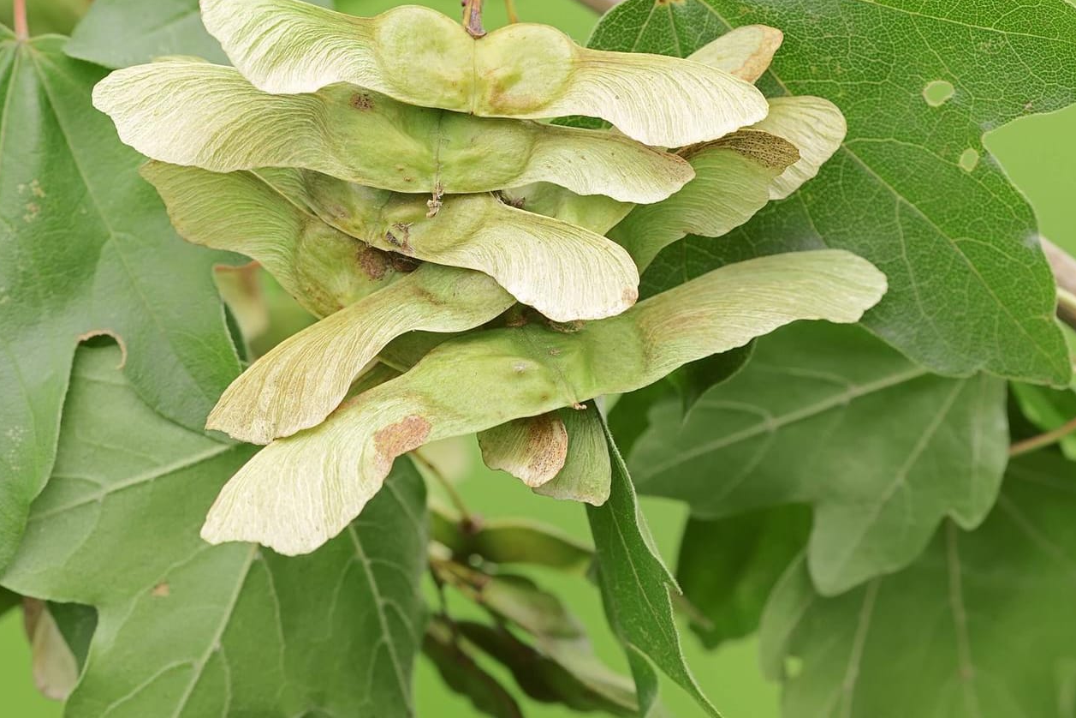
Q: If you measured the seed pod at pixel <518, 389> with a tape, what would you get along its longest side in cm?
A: 5.2 centimeters
